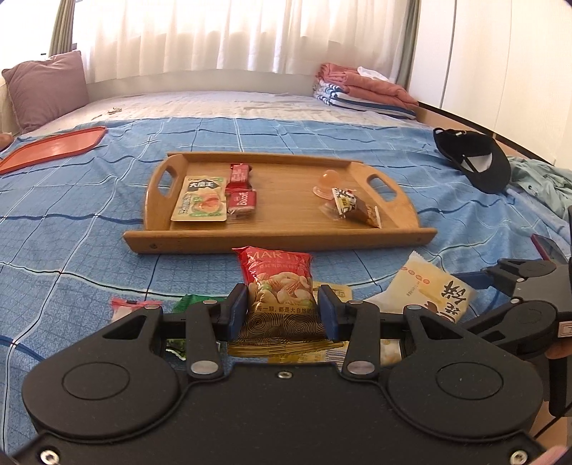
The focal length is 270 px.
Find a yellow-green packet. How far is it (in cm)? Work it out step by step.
Location: (200, 200)
Edge pixels: (178, 198), (226, 199)
Span in pixels = √((226 − 178)² + (199 − 198)²) = 48 px
Physical span ≈ 6.5 cm
Depth = focal length × physical span / span in pixels = 270 × 6.5 / 48 = 36.6 cm
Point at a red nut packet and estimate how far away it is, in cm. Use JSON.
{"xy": [275, 272], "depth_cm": 16.0}
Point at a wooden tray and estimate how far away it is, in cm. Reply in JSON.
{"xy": [279, 236], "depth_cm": 27.5}
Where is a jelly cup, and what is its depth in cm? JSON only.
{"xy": [327, 181], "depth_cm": 39.4}
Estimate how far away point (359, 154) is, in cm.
62.5
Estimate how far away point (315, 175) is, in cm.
46.4
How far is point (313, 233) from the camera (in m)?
0.283
